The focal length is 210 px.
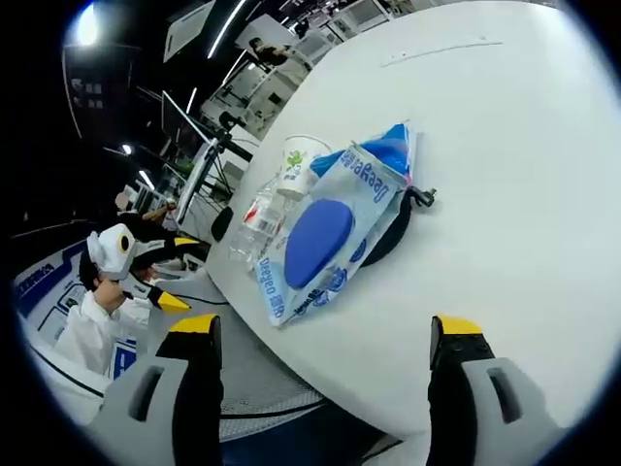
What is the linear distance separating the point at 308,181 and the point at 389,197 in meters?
0.143

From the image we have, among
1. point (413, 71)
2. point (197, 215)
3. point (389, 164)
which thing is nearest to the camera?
point (389, 164)

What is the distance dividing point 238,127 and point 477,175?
7.436 feet

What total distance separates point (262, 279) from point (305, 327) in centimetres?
9.0

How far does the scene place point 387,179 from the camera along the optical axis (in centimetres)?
14.7

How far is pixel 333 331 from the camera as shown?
0.606ft

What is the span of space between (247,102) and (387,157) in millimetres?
5265

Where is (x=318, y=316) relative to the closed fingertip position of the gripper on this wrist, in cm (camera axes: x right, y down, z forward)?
(-1.4, 4.2, 7.7)

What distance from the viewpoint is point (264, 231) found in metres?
0.297

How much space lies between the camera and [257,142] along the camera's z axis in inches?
79.41

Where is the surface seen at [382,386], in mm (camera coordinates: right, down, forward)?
(51, 134, 127)

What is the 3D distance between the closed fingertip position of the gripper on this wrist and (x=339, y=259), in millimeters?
53

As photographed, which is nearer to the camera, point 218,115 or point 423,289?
point 423,289

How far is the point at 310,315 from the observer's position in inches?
8.37

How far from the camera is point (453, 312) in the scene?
12.1cm

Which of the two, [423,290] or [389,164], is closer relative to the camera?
[423,290]

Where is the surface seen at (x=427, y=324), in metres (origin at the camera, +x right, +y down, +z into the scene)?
(0.083, 0.077, 0.131)

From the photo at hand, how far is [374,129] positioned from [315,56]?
2978 millimetres

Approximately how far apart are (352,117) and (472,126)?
8.45 inches

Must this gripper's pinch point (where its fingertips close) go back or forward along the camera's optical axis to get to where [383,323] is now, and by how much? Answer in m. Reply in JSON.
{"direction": "forward", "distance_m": 0.028}

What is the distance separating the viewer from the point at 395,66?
1.023ft

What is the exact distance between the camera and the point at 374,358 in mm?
145

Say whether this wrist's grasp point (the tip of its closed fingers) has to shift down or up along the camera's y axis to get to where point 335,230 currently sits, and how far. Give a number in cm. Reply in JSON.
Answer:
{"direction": "up", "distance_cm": 5.2}

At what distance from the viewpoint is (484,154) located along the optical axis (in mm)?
143

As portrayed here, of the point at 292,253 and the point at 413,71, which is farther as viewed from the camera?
the point at 413,71

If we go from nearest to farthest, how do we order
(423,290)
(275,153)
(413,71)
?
(423,290), (413,71), (275,153)

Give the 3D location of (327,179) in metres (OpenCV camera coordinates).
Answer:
(0.007, -0.052, 0.222)
